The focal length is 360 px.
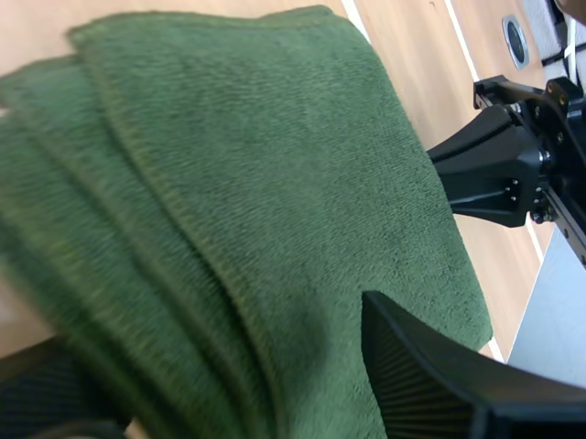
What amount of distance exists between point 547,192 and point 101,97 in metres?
0.194

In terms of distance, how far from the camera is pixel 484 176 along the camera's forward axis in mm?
177

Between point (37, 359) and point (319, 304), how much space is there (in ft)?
0.268

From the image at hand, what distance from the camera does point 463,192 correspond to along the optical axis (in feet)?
0.626

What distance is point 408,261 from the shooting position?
0.160m

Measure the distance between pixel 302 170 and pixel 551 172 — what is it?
0.126m

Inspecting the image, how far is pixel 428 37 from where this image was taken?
0.887ft

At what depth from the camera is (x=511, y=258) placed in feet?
1.080

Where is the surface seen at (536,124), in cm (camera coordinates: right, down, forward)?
(11.6, -4.6, 17.3)

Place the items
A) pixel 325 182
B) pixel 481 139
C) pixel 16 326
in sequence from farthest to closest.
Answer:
pixel 481 139 → pixel 325 182 → pixel 16 326

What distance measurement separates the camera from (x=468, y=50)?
1.044 feet

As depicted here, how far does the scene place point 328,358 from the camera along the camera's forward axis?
126mm

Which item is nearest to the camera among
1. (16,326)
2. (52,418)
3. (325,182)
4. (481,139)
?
(52,418)

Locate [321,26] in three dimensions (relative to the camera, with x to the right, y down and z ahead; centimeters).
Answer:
(1.0, -8.5, 15.6)

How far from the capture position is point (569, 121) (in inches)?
6.19

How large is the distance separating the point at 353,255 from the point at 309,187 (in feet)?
0.109

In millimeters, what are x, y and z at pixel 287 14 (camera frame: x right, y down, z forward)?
(-5, -91, 157)

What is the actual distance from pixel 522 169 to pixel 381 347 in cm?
12.4

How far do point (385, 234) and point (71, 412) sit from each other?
0.396ft

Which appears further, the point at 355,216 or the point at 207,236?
the point at 355,216

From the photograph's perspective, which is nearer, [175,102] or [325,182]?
[175,102]

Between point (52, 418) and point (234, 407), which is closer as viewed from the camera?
point (52, 418)

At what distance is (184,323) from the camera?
9.7 centimetres
